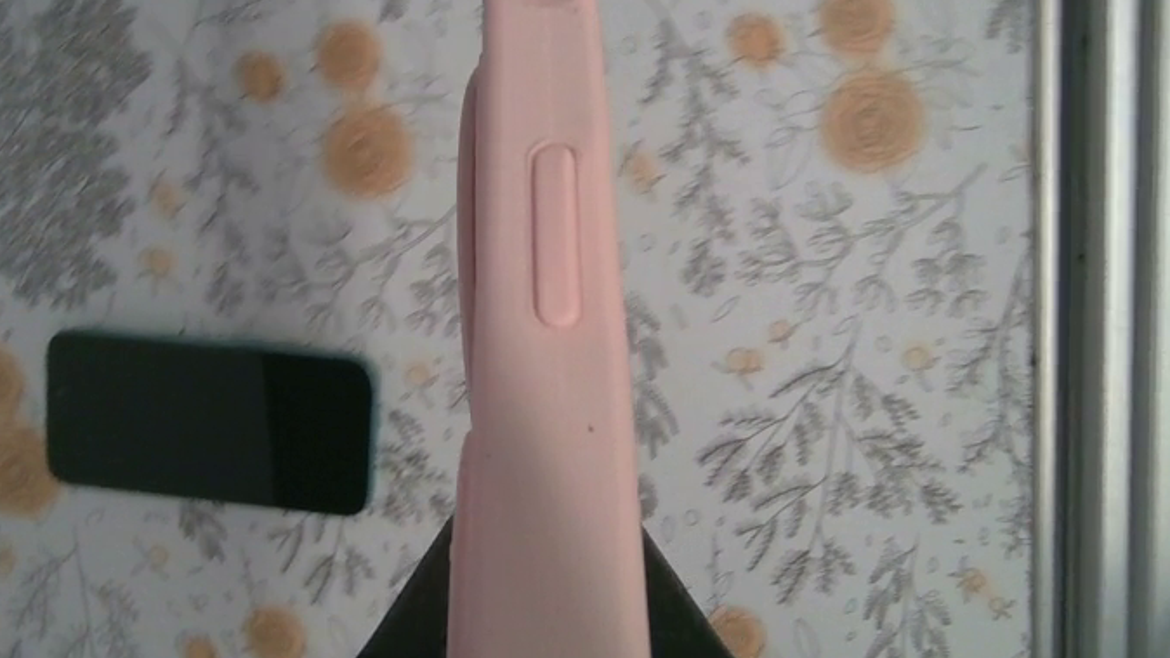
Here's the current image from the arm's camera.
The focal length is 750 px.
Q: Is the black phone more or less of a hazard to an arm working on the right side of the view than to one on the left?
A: Less.
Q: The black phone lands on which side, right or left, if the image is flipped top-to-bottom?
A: Left.
